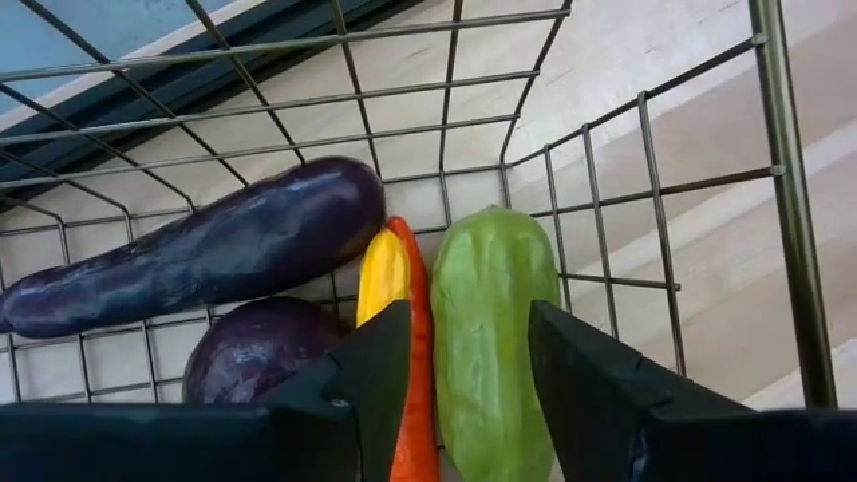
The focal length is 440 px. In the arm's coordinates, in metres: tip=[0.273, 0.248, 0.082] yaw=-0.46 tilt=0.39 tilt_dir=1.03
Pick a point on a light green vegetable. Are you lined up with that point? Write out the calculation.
Light green vegetable: at (489, 301)
Spot straight below the gripper: (456, 304)
Error right in the image ≈ 0.012 m
Error up in the image ≈ 0.001 m
Image right, in the arm's axes = (cos(yaw), sin(yaw)) = (cos(-0.46), sin(-0.46)) = (0.896, -0.444)
Image up, in the arm's axes = (-sin(yaw), cos(yaw)) = (0.444, 0.896)
Move = error right × image right + error up × image up = 0.012 × (0.896, -0.444) + 0.001 × (0.444, 0.896) = (0.011, -0.004) m
New position = tip + move = (0.273, 0.248) + (0.011, -0.004) = (0.284, 0.244) m
Length of the move = √(0.011² + (-0.004)²) = 0.012 m
Lined up (within 0.02 m)? 0.012 < 0.02, so yes
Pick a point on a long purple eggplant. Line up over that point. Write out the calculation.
Long purple eggplant: at (201, 248)
Spot straight below the gripper: (456, 304)
Error right in the image ≈ -0.094 m
Error up in the image ≈ 0.021 m
Image right, in the arm's axes = (cos(yaw), sin(yaw)) = (cos(-0.46), sin(-0.46)) = (0.896, -0.444)
Image up, in the arm's axes = (-sin(yaw), cos(yaw)) = (0.444, 0.896)
Move = error right × image right + error up × image up = -0.094 × (0.896, -0.444) + 0.021 × (0.444, 0.896) = (-0.075, 0.061) m
New position = tip + move = (0.273, 0.248) + (-0.075, 0.061) = (0.198, 0.309) m
Length of the move = √((-0.075)² + 0.061²) = 0.097 m
Lined up before moving (within 0.02 m)? 0.097 ≥ 0.02, so no
